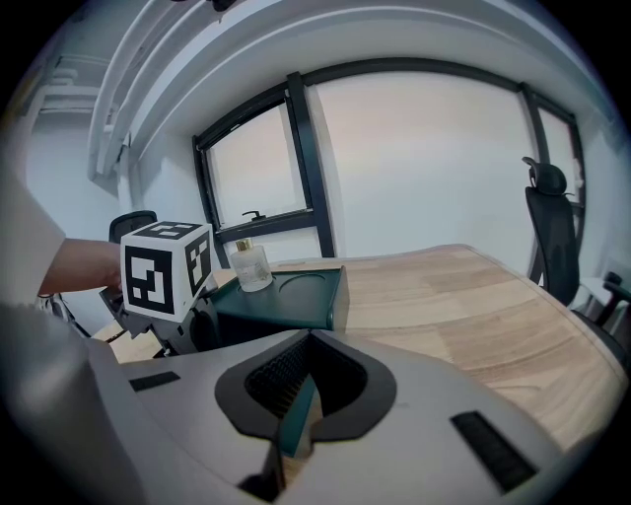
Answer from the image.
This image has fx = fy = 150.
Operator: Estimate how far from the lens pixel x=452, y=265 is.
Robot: 0.315 m
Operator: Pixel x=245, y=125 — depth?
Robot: 0.747 m
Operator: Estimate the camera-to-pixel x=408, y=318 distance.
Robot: 0.214 m
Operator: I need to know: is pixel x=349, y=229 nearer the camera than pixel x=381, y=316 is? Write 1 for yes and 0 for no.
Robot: 0
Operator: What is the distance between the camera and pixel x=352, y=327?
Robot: 0.227 m
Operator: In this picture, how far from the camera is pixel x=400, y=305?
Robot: 0.247 m
